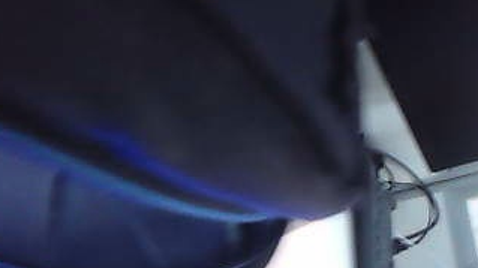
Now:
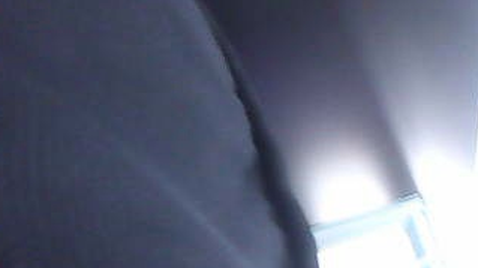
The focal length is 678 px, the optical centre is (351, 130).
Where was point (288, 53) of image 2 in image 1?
out of view
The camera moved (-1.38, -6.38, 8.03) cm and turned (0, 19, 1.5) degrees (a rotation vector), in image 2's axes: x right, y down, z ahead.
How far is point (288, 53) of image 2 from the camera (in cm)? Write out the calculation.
In image 1: out of view, so can't triangulate
Depth: about 56.3 cm
